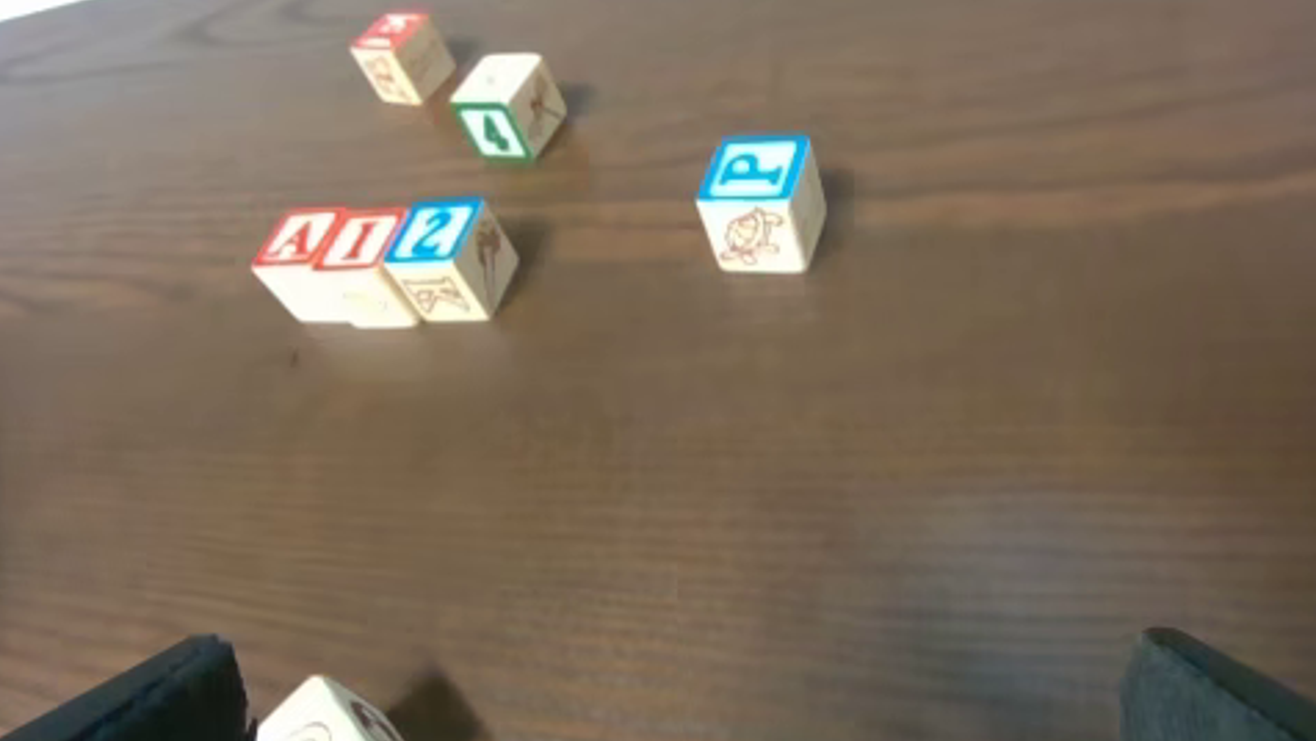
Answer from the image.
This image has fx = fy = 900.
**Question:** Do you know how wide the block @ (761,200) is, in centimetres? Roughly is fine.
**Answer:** About 4 centimetres across.

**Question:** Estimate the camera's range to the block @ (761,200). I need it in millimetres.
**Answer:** About 262 millimetres.

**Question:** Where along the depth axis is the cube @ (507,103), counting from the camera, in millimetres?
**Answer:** About 342 millimetres.

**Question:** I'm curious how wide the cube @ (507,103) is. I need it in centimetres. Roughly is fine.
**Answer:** 4 centimetres or so.

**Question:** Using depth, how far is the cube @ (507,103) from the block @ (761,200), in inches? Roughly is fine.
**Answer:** The distance is about 5 inches.

